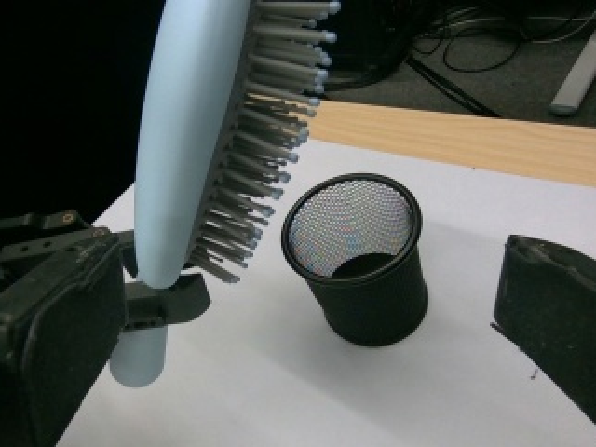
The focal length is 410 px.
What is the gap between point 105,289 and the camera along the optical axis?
0.074 m

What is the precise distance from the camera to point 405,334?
30.3 centimetres

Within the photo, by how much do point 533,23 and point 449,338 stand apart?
174.8 centimetres

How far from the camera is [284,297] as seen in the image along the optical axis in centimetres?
35.9

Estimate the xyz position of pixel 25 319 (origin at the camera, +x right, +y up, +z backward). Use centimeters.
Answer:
(-3.8, -1.3, -5.4)

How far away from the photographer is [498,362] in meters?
0.276

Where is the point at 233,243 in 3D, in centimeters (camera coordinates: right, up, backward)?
(-2.0, -0.6, -12.6)

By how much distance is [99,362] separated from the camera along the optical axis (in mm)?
74

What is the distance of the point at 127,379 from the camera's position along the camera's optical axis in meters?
0.205

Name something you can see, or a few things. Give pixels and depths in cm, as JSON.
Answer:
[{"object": "bristles", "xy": [270, 121], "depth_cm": 11.3}]

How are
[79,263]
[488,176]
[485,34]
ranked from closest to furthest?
[79,263]
[488,176]
[485,34]

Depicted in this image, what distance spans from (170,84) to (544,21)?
192.4cm

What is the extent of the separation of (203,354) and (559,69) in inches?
61.06

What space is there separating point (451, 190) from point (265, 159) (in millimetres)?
300

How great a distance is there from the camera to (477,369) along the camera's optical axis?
27.7 centimetres

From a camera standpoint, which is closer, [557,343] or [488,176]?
[557,343]

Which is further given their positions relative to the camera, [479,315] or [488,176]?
[488,176]

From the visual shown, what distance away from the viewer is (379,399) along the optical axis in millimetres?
282
